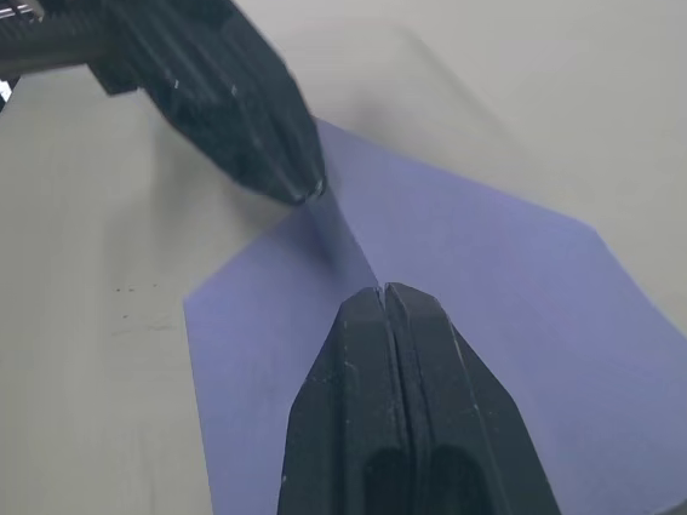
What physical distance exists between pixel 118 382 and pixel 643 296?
0.438ft

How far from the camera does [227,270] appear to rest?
0.449 ft

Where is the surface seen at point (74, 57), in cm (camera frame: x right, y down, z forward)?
(-7.0, -5.2, 12.1)

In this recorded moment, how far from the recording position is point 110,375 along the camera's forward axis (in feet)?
0.391

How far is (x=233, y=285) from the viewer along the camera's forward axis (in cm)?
13.3

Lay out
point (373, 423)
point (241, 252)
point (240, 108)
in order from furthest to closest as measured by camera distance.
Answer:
point (241, 252)
point (240, 108)
point (373, 423)

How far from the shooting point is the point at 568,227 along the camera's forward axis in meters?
0.133

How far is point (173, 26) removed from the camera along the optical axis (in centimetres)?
10.7

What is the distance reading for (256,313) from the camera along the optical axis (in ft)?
0.406

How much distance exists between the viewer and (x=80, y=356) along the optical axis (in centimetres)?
12.3

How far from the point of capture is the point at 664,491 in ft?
0.281

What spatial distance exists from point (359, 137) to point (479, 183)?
0.047 metres

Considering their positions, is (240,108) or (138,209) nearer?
(240,108)

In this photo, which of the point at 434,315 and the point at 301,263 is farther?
the point at 301,263

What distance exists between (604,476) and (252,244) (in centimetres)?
10.3

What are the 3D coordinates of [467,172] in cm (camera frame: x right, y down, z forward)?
(4.1, -2.8, 15.5)

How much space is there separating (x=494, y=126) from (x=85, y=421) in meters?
0.158

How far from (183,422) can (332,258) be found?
0.178ft

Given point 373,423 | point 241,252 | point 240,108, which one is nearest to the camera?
point 373,423

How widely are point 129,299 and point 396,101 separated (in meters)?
0.123

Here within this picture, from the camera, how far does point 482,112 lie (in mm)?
179

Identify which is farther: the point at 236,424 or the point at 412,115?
the point at 412,115

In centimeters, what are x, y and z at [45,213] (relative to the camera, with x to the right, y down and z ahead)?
(-10.2, -1.5, 16.1)
